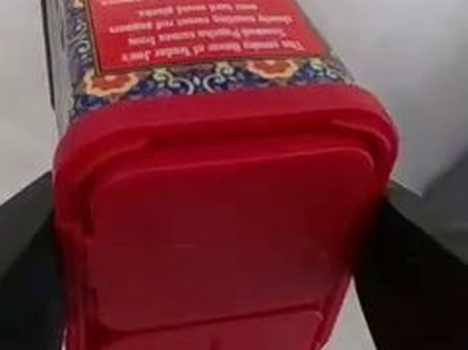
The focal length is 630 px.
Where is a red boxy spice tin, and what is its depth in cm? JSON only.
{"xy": [227, 151], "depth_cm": 7.6}
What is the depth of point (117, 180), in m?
0.07
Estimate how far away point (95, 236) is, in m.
0.08
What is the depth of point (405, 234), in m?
0.08
